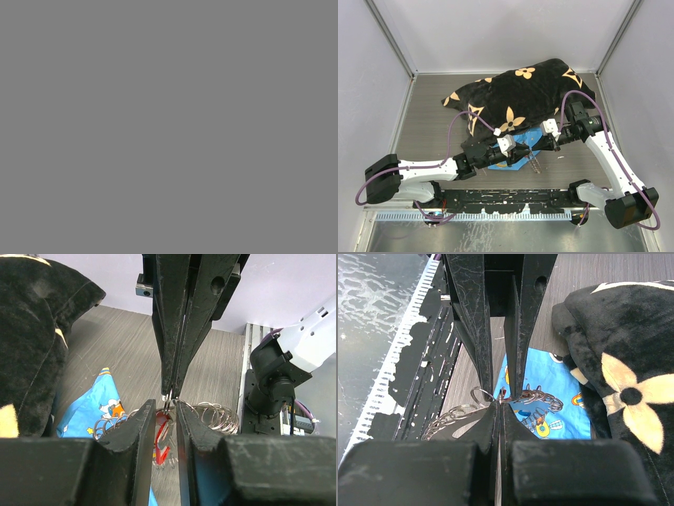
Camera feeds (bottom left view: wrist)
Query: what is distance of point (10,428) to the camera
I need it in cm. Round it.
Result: 24cm
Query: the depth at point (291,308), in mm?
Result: 567mm
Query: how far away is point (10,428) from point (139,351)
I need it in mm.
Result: 335mm
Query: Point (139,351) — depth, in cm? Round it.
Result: 53cm
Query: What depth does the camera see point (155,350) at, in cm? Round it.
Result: 53cm
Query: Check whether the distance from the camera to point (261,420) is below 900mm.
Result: yes
